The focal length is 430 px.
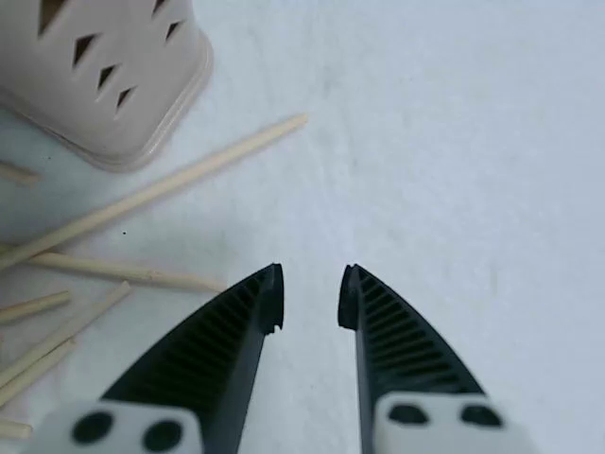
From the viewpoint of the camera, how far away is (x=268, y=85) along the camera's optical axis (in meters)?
0.20

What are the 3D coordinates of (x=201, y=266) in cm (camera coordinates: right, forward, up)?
(-4.7, 18.3, -1.7)

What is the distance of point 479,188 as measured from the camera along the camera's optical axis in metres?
0.20

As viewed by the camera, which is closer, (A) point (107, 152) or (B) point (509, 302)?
(A) point (107, 152)

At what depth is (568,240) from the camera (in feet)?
0.68

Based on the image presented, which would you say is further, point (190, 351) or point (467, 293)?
point (467, 293)

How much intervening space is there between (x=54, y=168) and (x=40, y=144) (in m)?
0.01

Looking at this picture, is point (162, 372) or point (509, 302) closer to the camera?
point (162, 372)

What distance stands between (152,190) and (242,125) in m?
0.05

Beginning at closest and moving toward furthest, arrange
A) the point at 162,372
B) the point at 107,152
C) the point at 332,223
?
the point at 162,372, the point at 107,152, the point at 332,223

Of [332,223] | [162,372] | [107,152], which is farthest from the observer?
[332,223]

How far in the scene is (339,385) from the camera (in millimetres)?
186

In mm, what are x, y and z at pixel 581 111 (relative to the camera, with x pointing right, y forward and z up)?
(135, 213, 58)

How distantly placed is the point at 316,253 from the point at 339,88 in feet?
0.25

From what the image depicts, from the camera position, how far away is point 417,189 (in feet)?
0.65

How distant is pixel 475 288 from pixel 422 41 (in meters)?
0.12

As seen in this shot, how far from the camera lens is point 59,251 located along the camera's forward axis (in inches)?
6.98

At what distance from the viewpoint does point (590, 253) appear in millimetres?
207

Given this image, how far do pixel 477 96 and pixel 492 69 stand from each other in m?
0.02

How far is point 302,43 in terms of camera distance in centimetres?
19.8

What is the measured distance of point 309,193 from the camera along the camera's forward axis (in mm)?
192

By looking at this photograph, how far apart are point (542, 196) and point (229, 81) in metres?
0.16

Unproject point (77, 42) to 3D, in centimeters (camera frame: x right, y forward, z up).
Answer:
(-5.6, 10.3, 4.5)
